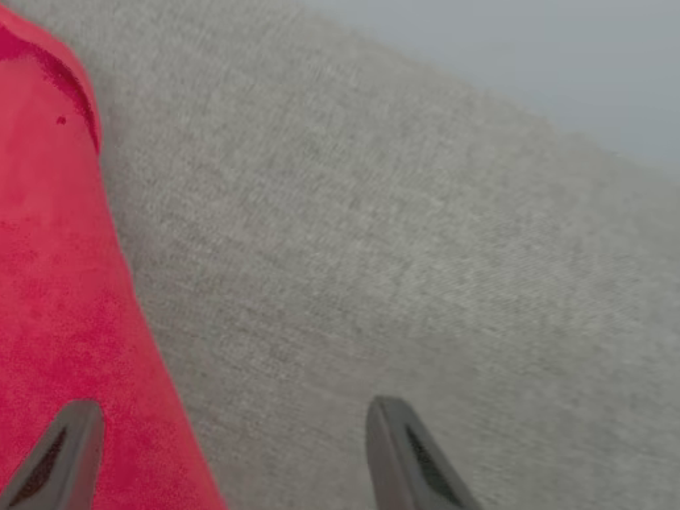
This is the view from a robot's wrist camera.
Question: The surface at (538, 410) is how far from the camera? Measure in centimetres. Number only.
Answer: 18.5

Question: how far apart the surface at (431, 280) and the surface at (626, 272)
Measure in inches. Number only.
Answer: 2.4

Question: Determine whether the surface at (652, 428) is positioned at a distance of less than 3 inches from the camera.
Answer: No

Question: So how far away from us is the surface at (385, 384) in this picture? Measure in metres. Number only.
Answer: 0.173

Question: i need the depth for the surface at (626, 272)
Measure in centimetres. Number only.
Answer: 20.5

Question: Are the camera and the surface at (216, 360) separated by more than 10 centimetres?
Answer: Yes

